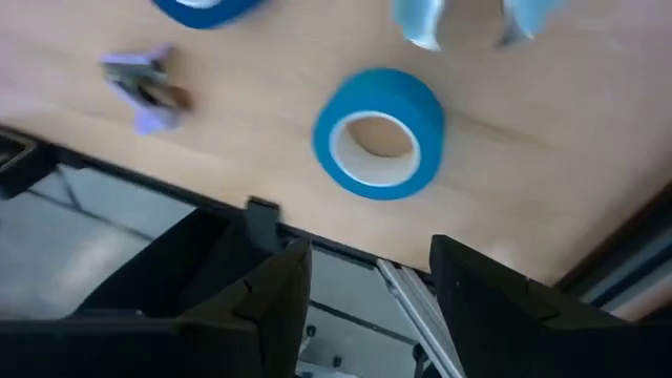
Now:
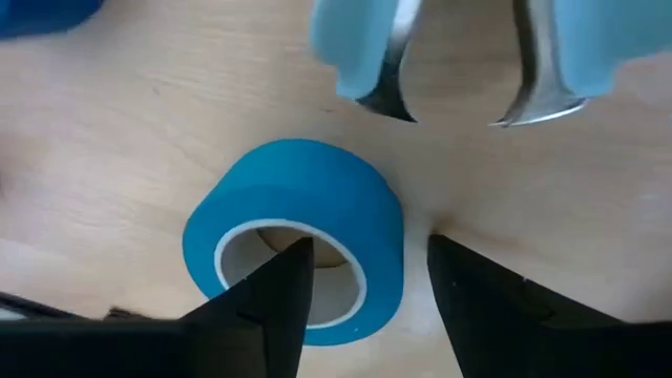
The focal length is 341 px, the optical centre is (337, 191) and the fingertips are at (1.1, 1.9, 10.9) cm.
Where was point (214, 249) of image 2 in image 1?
[331, 132]
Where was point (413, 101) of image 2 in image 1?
[444, 37]
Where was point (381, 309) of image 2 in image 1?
[426, 174]
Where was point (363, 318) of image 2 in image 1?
[415, 181]
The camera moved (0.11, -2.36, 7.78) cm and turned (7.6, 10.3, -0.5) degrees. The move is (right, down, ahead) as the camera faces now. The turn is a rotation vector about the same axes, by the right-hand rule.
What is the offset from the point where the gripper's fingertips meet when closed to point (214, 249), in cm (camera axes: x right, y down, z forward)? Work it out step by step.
Match in image 1: (331, 132)
Lens distortion: small
Without the rotation = (331, 132) rotated by (-7.6, -10.3, 0.5) degrees = (270, 177)
Disparity in y = 177 − 249 = -72 px
Pixels from centre = 177 − 191 = -14 px
Depth = (focal length × move down − pixels from centre × move ahead) ÷ disparity = (341 × (-2.36) − (-14) × 7.78) ÷ (-72) = (-804.76 − (-108.92)) ÷ (-72) = -695.84 ÷ (-72) = 9.7 cm
Right of the camera = (x − centre x) × depth ÷ focal length = (214 − 337) × 9.7 ÷ 341 = -3.5 cm
Down from the camera = (y − centre y) × depth ÷ focal length = (249 − 191) × 9.7 ÷ 341 = 1.6 cm
From the fingertips = (right, down, depth) − fingertips = (-3.5, 1.6, 9.7) − (1.1, 1.9, 10.9) = (-4.6, -0.3, -1.2) cm
Between the fingers? maybe
